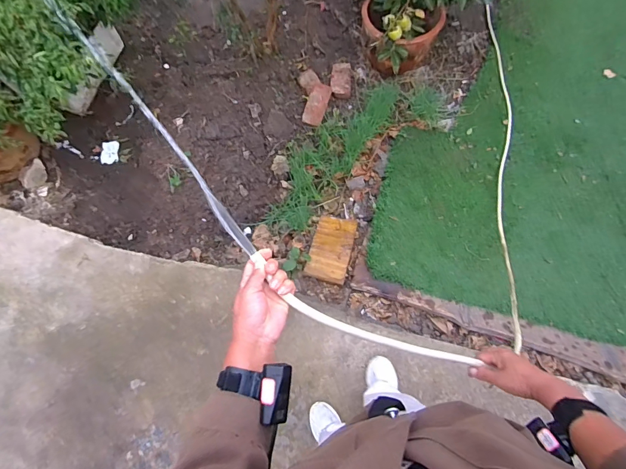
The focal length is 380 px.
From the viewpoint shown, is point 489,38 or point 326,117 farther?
point 489,38

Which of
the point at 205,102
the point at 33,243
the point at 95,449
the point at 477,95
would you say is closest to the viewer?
the point at 95,449

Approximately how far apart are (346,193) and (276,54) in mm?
965

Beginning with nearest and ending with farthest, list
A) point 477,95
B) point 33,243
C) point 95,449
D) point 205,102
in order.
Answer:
1. point 95,449
2. point 33,243
3. point 205,102
4. point 477,95

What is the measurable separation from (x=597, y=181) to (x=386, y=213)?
3.669ft

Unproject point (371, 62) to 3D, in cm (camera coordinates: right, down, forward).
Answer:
(33.0, -97.1, 212.7)

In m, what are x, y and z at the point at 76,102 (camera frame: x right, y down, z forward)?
(-1.304, -0.726, 2.080)

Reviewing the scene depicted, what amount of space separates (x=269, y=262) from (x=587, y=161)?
2087mm

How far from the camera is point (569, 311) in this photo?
5.147ft

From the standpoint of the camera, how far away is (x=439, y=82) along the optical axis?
214.1 cm

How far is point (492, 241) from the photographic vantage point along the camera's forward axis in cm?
170.3

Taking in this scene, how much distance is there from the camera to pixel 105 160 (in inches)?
79.81

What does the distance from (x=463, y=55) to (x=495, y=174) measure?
2.725 ft

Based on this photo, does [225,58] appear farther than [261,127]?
Yes

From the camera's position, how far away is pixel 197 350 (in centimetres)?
155.1

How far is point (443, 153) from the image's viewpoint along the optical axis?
6.314 ft

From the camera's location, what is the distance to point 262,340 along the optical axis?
1.656ft

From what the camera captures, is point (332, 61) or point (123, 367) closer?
point (123, 367)

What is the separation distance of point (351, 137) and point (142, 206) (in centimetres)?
110.2

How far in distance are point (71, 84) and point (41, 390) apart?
130.6 cm

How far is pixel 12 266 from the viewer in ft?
5.31

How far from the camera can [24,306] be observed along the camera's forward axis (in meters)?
1.57

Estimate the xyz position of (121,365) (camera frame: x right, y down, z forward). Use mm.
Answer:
(-737, 503, 1454)
